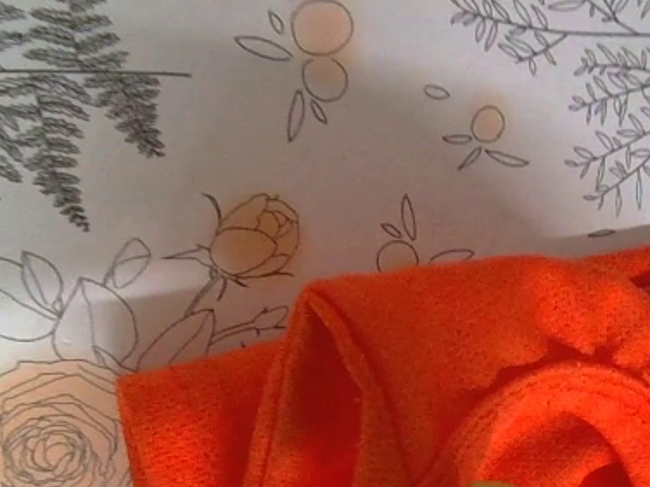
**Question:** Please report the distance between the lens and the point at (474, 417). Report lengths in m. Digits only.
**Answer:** 0.104

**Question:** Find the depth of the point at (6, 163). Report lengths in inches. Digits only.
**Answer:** 4.8

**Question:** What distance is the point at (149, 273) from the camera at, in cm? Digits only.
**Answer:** 13.3

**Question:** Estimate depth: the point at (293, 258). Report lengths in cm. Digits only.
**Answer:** 14.2

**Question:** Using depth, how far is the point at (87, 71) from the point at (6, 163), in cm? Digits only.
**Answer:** 2.2

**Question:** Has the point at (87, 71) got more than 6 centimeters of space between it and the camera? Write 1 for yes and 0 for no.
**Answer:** 1

